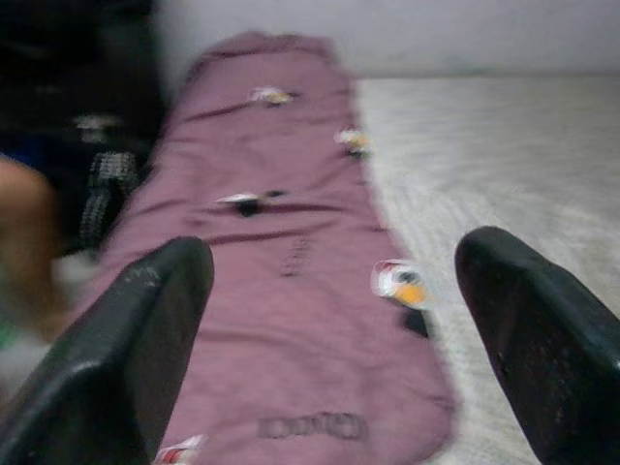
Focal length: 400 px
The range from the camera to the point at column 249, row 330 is 49 centimetres.
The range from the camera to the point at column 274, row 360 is 45 centimetres.
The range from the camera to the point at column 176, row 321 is 8 centimetres.
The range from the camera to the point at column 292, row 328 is 49 centimetres.
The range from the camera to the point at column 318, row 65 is 116 centimetres.
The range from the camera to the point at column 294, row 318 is 50 centimetres.
